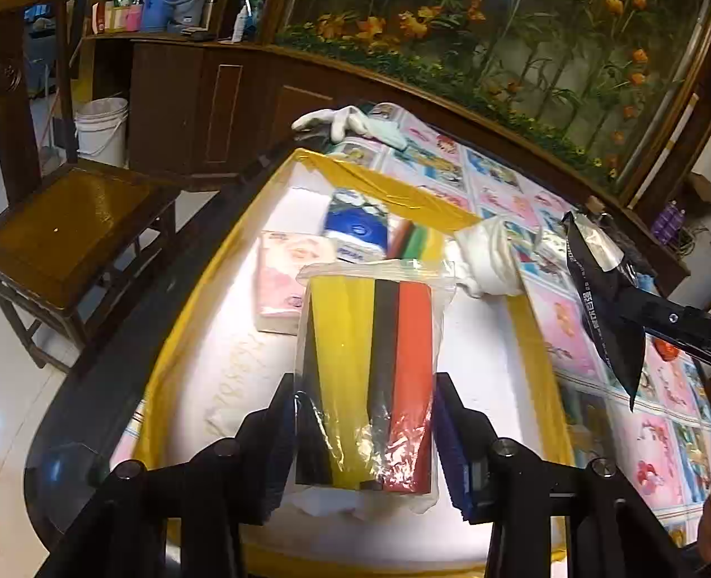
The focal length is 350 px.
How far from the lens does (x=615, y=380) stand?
0.974ft

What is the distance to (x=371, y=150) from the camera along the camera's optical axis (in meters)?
0.457

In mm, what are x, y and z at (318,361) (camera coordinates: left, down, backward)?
(12, 22, -105)

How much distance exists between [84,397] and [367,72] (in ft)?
4.549

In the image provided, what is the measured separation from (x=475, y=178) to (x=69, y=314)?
0.738 m

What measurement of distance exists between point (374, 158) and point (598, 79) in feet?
4.593

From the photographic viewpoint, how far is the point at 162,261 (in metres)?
0.222

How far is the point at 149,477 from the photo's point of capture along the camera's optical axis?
0.063m

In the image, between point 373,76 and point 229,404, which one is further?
point 373,76

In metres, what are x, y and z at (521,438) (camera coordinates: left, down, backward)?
(-0.116, 0.105, -0.206)

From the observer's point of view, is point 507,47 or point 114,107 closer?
point 507,47

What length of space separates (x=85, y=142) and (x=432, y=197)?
1.781 metres

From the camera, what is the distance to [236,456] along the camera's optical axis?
0.072 m

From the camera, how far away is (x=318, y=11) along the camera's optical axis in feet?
3.573

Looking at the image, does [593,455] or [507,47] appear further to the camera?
[507,47]

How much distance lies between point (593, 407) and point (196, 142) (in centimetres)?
159.8

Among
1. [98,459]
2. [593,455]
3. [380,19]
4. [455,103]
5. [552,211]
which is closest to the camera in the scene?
[98,459]

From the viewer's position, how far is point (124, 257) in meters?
0.632

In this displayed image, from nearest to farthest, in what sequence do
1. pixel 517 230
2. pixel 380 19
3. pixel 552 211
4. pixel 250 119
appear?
pixel 517 230, pixel 552 211, pixel 380 19, pixel 250 119

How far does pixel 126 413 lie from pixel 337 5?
5.011 feet

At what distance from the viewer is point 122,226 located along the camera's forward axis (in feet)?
1.885

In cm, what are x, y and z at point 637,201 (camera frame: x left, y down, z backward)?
(-151.3, -47.7, -135.3)

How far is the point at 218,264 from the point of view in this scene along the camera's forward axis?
18.4cm
